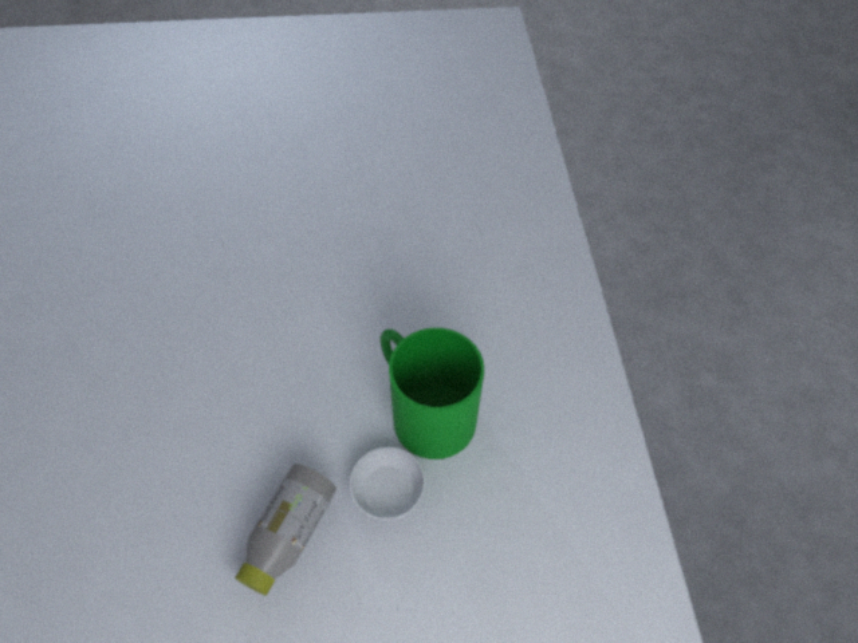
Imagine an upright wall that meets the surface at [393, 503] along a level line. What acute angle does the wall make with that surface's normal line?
~0 degrees.
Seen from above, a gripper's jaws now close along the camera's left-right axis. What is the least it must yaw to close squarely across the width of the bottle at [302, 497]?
~24 degrees.
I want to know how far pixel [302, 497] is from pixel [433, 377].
~7 in.
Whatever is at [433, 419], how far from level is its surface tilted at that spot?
~90 degrees.
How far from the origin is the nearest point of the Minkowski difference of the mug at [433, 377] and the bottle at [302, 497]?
~3 in.
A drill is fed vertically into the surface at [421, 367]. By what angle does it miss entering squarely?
~90 degrees.
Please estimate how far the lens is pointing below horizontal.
~56 degrees.
